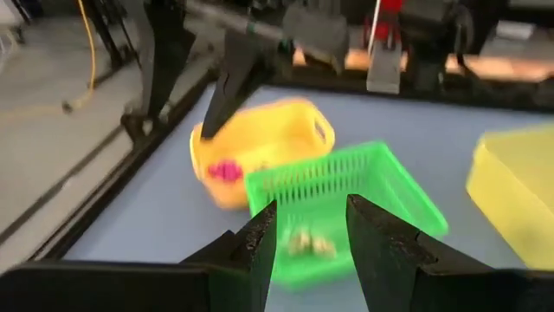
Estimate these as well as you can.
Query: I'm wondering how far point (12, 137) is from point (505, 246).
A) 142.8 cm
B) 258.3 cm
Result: B) 258.3 cm
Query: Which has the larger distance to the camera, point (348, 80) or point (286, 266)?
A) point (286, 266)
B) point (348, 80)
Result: B) point (348, 80)
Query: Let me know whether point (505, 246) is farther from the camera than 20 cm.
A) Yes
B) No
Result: A) Yes
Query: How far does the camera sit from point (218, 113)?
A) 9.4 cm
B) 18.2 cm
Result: B) 18.2 cm
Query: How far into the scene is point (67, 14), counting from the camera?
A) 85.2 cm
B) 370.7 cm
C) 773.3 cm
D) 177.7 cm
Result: B) 370.7 cm
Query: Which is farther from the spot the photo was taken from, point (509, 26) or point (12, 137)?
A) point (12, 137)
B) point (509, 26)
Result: A) point (12, 137)
